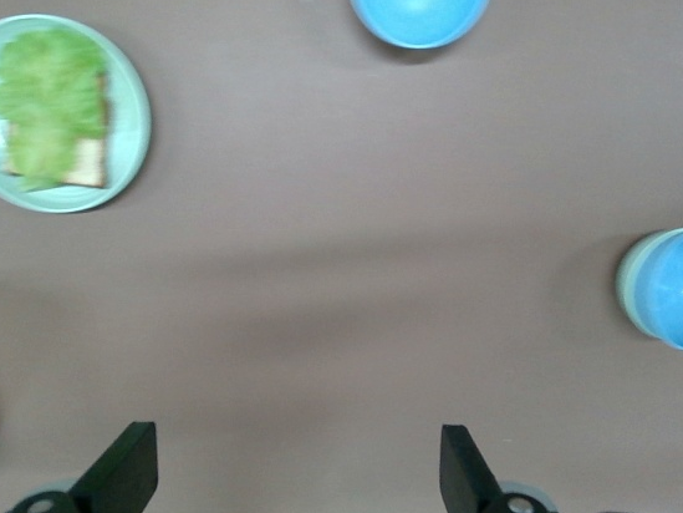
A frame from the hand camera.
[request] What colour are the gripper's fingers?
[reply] The gripper's fingers are black.
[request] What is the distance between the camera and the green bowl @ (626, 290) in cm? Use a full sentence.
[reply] In this image, the depth of the green bowl @ (626, 290) is roughly 56.2 centimetres.
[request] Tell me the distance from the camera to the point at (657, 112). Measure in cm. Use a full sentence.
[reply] From where the picture was taken, the point at (657, 112) is about 56.1 centimetres away.
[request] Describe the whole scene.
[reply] The camera looks down at a plain grey-brown surface, with two black gripper fingers at the bottom edge. At the upper left is a pale green plate holding what looks like a slice of bread topped with a lettuce leaf. A blue bowl is partly visible at the top, and another blue bowl sits in a pale green one at the right edge.
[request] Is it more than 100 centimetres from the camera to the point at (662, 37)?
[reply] no
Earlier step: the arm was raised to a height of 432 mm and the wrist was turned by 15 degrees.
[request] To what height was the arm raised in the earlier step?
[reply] The arm was raised to a height of 432 mm.
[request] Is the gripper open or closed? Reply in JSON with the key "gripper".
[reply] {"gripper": "open"}
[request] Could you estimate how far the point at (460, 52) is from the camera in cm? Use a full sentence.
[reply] The range from the camera to the point at (460, 52) is 53.1 centimetres.
